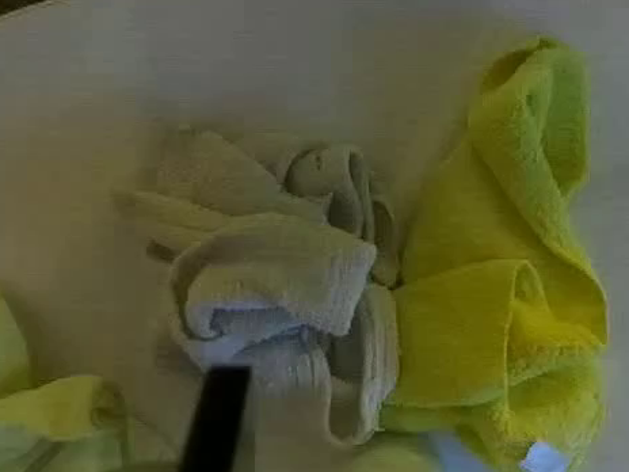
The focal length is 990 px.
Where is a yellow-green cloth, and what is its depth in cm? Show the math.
Position in the image: (502, 303)
Opposite edges: (487, 461), (533, 43)
Span in pixels = sqrt((533 - 487)**2 + (461 - 43)**2) = 421 px
Physical span ~ 22.0 cm
Distance = focal length * physical span / span in pixels = 990 * 22.0 / 421 = 51.7 cm
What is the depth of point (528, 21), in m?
0.526
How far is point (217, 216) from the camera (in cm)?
54.0
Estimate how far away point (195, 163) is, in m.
0.547
